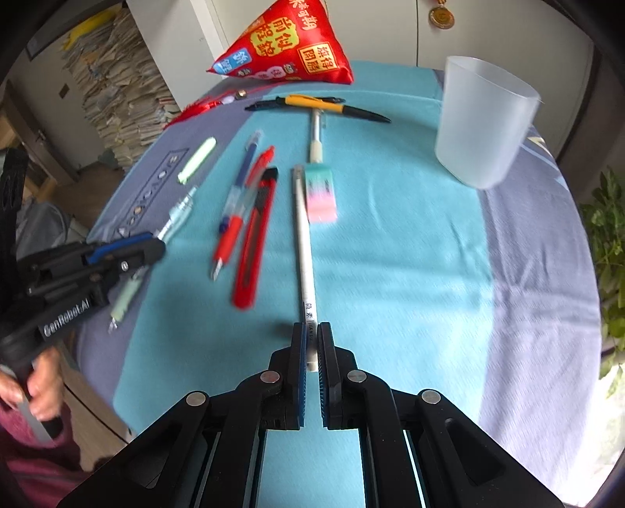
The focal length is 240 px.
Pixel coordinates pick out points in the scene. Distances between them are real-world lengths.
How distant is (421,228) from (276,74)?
310 mm

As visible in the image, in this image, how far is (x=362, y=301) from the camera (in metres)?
0.136

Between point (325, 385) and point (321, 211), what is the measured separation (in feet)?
0.378

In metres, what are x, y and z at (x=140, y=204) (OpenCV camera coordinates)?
(-0.195, -0.073, 0.221)

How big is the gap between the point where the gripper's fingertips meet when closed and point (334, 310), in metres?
0.019

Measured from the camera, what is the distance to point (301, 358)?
96 mm

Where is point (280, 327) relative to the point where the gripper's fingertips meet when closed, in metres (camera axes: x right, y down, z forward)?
(-0.018, -0.001, 0.009)

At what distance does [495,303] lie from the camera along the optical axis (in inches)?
4.62

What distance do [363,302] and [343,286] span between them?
0.015m

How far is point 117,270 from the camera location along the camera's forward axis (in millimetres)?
115

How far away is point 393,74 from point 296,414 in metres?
0.434

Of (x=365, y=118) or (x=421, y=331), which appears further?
(x=365, y=118)

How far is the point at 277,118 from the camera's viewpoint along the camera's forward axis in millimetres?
244

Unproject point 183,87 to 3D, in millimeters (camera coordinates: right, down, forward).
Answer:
(-418, -595, 548)

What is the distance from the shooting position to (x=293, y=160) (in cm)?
20.3

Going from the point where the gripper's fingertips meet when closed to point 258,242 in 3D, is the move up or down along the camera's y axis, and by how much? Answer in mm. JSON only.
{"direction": "up", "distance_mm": 53}

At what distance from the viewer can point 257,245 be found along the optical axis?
0.162 meters

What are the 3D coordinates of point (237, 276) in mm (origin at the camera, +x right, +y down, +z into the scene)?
(-48, 6, 155)

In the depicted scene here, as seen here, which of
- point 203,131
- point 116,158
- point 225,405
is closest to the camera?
point 225,405

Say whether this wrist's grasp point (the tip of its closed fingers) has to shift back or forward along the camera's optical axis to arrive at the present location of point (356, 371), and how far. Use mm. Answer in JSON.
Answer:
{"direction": "back", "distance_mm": 46}

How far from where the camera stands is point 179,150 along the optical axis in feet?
0.840

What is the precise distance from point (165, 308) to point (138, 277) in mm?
42

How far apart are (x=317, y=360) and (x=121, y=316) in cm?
15.9

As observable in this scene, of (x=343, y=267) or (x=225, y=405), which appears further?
(x=343, y=267)

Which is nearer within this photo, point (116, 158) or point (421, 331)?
point (421, 331)

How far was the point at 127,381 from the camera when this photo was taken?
13.5 centimetres

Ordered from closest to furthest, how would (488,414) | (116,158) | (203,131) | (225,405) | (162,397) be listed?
(225,405) < (488,414) < (162,397) < (203,131) < (116,158)
